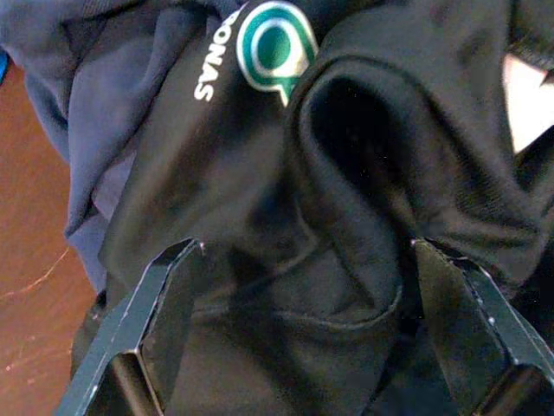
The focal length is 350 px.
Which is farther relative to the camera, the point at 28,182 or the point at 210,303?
the point at 28,182

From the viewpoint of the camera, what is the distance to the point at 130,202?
0.422 ft

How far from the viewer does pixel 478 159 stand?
0.094m

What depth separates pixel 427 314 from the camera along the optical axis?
0.096 m

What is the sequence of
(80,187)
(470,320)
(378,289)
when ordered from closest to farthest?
1. (470,320)
2. (378,289)
3. (80,187)

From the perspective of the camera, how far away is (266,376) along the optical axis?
0.121m

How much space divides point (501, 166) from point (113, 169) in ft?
0.602

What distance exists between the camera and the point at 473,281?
7.9 centimetres

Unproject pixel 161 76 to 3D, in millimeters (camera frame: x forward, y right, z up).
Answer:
(179, -60, 66)

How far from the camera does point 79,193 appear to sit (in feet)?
0.664

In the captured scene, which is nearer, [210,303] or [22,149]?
[210,303]

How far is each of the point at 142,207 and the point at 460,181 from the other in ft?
0.343

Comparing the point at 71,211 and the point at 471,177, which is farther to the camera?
the point at 71,211

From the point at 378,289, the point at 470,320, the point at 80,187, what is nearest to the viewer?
the point at 470,320

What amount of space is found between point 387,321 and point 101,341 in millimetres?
77

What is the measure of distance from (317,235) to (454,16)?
0.242ft

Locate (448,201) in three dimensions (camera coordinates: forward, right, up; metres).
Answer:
(0.104, 0.050, 0.001)

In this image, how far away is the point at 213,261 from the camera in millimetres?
120

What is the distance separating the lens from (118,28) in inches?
7.42

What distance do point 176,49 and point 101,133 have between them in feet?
0.204

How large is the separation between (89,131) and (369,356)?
0.598 feet

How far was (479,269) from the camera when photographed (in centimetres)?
8.2

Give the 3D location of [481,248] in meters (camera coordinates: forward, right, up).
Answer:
(0.105, 0.060, -0.013)
